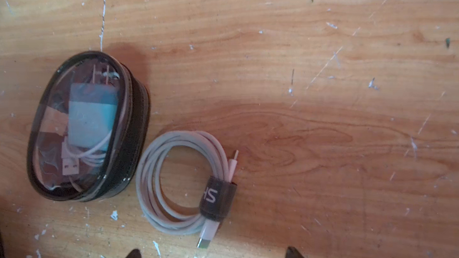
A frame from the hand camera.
Query: need width of the dark strap seen at column 214, row 196
Answer in metres.
Result: 0.02 metres
Query: How far is the wooden table seen at column 376, row 117 from where the picture was taken? Answer in metres.
Result: 0.14 metres
Query: Depth to the filled pouch seen at column 88, row 124, please. Answer in metres.
Result: 0.16 metres
Query: Report the depth value at the dark strap seen at column 214, row 196. Answer in metres.
Result: 0.14 metres
